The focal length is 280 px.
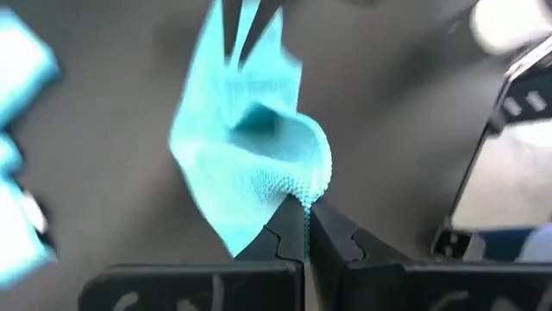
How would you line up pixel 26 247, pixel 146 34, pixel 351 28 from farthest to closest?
pixel 351 28 > pixel 146 34 > pixel 26 247

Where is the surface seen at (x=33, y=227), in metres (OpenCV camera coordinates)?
(-0.196, 0.056, 0.220)

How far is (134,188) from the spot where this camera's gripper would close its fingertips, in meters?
0.204

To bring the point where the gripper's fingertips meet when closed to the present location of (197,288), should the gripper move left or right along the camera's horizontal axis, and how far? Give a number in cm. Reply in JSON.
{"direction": "left", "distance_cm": 2.0}

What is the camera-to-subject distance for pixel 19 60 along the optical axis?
0.734 feet

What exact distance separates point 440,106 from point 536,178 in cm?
186.2

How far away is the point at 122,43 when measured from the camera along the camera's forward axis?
0.263 m

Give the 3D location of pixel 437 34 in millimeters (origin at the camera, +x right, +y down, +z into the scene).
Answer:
(228, -177, 396)

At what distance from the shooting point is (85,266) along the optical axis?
238 mm

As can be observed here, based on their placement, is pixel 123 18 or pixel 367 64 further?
pixel 367 64

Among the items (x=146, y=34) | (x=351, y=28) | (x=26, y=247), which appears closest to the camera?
(x=26, y=247)

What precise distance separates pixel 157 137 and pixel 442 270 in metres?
0.270

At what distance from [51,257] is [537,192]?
226.6 cm

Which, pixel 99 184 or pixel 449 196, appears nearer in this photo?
pixel 99 184

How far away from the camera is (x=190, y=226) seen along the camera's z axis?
0.268 metres

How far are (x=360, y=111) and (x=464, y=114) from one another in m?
0.176

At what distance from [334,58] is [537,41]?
340 millimetres

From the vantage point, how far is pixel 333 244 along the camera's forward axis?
6.7 cm

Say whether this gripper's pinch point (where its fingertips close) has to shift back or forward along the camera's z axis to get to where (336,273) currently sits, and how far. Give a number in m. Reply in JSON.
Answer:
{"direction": "back", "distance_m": 0.044}

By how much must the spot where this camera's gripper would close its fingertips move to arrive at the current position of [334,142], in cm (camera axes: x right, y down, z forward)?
(5.5, -3.7, 21.9)

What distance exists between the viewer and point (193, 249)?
267 millimetres

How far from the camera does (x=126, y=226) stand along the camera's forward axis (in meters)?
0.251

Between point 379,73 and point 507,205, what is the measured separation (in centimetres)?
172.2

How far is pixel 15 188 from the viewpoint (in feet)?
0.733

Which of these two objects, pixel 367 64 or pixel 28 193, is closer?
pixel 28 193

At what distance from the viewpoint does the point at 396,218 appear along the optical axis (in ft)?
1.140

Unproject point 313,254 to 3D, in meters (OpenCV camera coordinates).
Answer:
(0.011, 0.030, 0.087)
